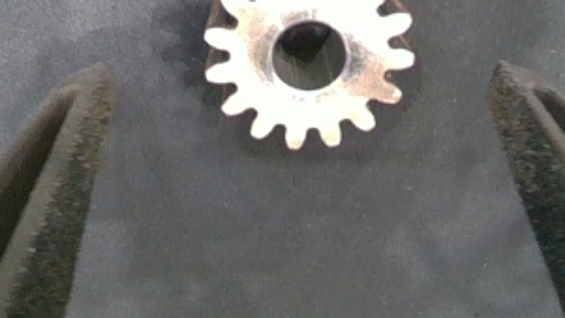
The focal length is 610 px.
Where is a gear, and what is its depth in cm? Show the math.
Pixel: (303, 2)
Opposite edges: (212, 8), (388, 73)
Size in pixels = √((388 - 212)² + (73 - 8)²) = 188 px
Real size ≈ 3.9 cm
Distance = focal length × real size / size in pixels = 610 × 3.9 / 188 = 12.7 cm
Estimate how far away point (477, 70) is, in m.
0.149
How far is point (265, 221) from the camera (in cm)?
17.0
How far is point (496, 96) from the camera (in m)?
0.126
